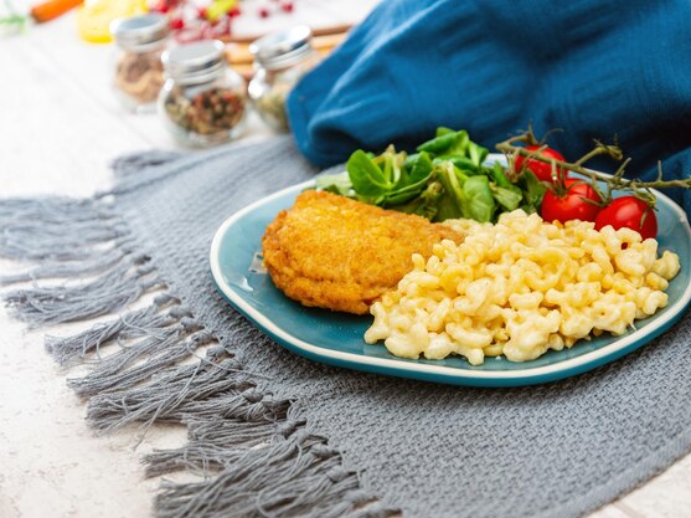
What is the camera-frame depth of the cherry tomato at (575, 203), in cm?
63.8
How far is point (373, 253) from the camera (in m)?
0.609
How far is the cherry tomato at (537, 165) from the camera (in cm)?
67.1
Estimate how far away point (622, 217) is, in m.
0.614
